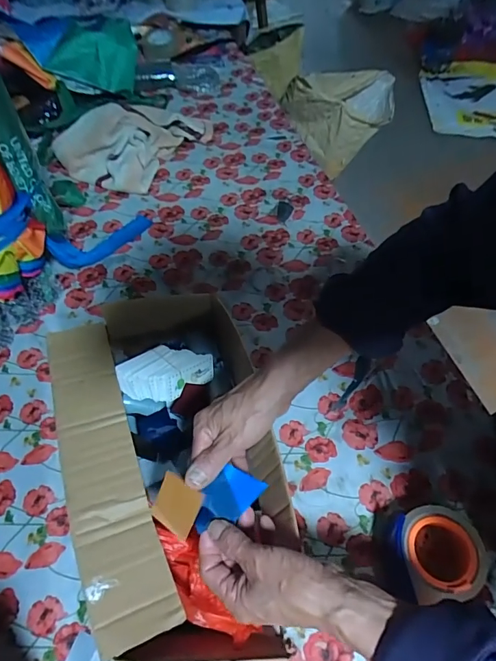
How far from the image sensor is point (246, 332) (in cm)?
68.8

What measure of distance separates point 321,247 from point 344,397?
31.5 cm

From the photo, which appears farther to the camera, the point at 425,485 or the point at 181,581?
the point at 425,485

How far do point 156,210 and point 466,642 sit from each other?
2.673 ft

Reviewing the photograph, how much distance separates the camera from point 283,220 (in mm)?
852

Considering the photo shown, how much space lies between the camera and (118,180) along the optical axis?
890 mm

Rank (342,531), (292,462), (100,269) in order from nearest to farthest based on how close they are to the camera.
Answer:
1. (342,531)
2. (292,462)
3. (100,269)

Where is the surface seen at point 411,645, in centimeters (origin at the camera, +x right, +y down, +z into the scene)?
(10.8, 20.8, 27.0)

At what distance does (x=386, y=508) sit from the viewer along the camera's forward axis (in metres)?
0.532

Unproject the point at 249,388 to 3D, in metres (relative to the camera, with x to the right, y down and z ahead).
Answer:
(0.001, 0.056, 0.399)

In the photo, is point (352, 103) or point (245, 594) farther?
point (352, 103)

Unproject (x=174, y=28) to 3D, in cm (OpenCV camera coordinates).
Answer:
(-21.6, -87.9, 126.9)

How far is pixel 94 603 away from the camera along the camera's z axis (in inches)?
15.02

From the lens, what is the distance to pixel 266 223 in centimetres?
83.9

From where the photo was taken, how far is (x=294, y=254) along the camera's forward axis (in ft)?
2.610

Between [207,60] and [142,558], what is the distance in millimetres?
1262

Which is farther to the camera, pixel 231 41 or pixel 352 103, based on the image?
pixel 352 103

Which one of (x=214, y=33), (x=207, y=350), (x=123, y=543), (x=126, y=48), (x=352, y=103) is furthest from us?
(x=352, y=103)

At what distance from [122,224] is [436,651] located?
0.797m

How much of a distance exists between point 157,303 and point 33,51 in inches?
31.92

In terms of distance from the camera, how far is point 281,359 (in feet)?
1.319

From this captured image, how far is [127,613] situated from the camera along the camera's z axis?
1.249ft

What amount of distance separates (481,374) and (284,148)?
3.510 ft
